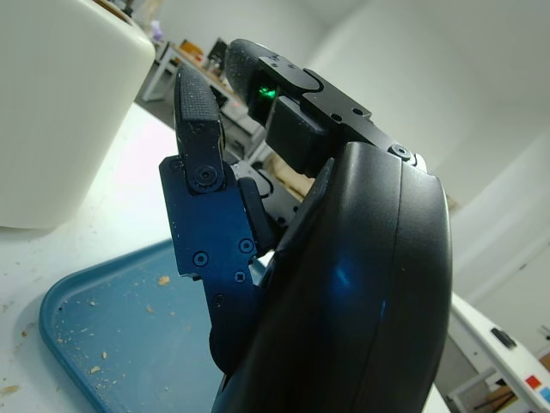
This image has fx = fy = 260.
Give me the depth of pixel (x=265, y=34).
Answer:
2.7 meters
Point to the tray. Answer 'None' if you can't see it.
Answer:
(x=111, y=327)
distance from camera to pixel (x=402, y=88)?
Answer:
2.8 meters
